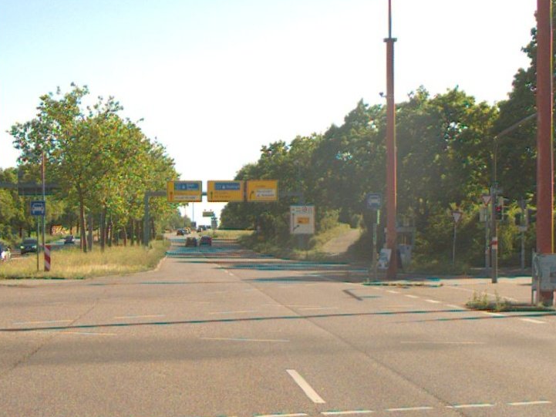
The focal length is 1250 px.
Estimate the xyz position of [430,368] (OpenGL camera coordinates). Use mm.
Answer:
(1912, -1920, -15820)

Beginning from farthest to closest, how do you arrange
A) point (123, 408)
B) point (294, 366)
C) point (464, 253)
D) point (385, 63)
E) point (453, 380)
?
1. point (464, 253)
2. point (385, 63)
3. point (294, 366)
4. point (453, 380)
5. point (123, 408)

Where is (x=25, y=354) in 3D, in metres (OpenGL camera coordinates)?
(-3.42, -1.90, -16.65)

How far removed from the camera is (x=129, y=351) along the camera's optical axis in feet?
57.6

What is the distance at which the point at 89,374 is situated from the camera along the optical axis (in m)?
14.5

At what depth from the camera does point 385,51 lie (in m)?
55.9

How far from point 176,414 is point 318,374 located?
12.2ft

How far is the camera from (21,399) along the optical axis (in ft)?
39.6

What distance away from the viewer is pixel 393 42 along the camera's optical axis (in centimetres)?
5582

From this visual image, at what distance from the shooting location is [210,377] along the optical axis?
1446 centimetres

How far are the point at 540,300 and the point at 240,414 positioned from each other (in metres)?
20.7

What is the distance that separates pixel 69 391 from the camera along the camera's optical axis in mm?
12835

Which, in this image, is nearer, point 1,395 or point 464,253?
point 1,395

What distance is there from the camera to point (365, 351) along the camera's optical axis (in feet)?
59.1

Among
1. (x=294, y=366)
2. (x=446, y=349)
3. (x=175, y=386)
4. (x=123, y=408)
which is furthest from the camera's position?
(x=446, y=349)

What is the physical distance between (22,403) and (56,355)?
195 inches

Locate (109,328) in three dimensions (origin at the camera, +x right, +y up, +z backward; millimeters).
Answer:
(-2960, -2026, -21755)

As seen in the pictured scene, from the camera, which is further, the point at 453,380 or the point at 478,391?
the point at 453,380

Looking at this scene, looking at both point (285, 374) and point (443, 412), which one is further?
point (285, 374)

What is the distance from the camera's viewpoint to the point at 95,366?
15340 mm

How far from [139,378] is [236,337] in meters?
6.07

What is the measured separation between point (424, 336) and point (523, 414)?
885cm

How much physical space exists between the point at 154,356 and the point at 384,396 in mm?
4708
